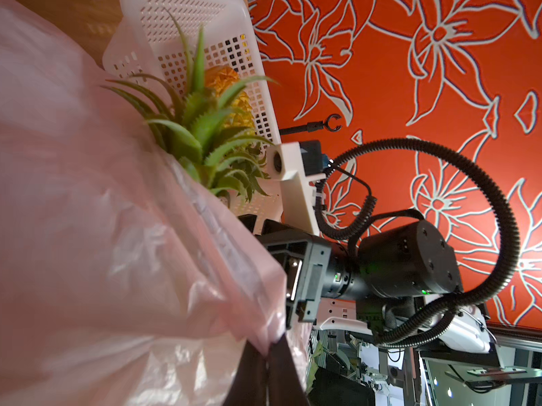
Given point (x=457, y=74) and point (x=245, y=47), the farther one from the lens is point (x=457, y=74).
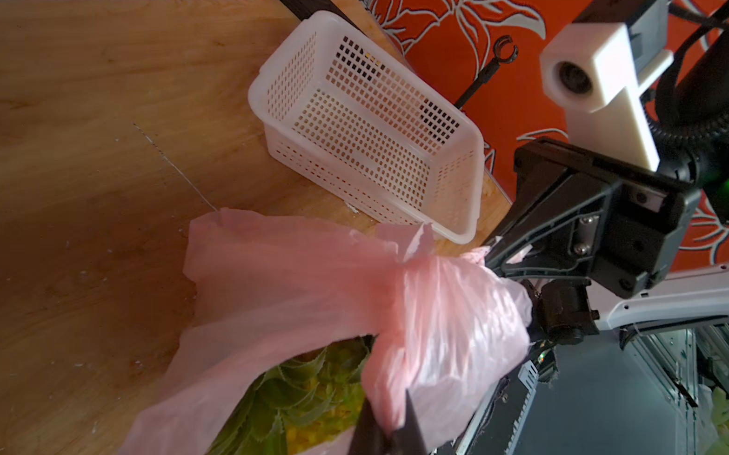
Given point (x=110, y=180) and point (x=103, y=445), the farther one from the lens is point (x=110, y=180).
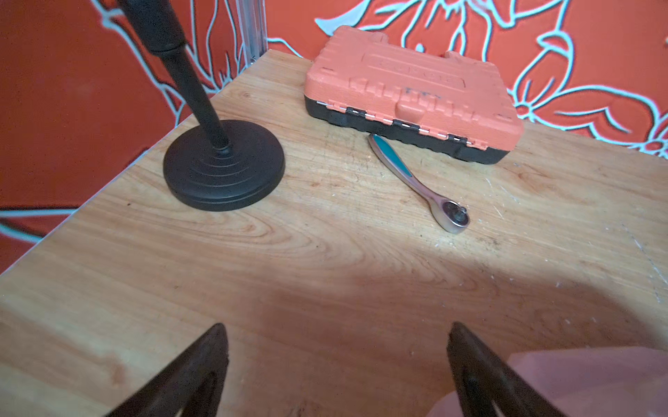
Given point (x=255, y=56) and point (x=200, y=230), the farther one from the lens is point (x=255, y=56).
